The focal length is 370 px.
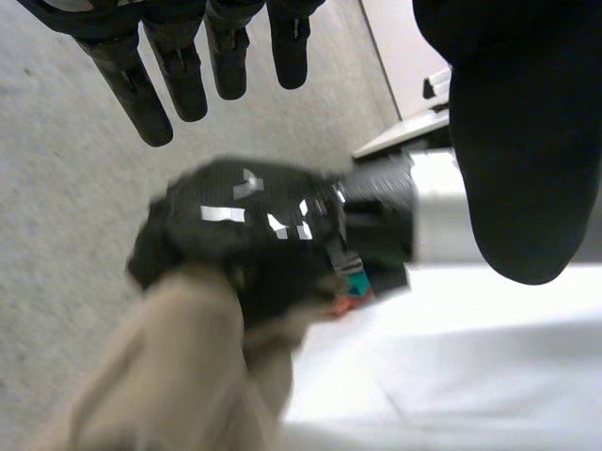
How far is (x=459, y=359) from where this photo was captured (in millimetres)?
419

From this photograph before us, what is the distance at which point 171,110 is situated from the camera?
904 mm

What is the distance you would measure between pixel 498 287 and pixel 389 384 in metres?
0.219

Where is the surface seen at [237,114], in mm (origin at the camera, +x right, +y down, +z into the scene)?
(-195, -348, 1118)

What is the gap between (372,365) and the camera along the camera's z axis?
46.9 cm

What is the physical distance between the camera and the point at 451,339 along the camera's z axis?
456 millimetres

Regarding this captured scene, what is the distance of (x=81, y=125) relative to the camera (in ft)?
2.319

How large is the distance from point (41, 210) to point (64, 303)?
162mm

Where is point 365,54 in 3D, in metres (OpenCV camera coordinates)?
(0.402, -1.103, 2.328)

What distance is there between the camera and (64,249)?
0.632 m

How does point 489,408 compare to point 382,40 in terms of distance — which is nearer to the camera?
point 489,408

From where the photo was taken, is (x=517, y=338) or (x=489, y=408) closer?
(x=489, y=408)

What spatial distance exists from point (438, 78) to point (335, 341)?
87.65 inches

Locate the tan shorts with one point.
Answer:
(180, 377)

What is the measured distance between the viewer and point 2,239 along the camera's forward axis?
563mm

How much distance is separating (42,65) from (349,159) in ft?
4.211

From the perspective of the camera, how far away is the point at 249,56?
1243mm

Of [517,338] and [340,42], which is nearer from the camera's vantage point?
[517,338]
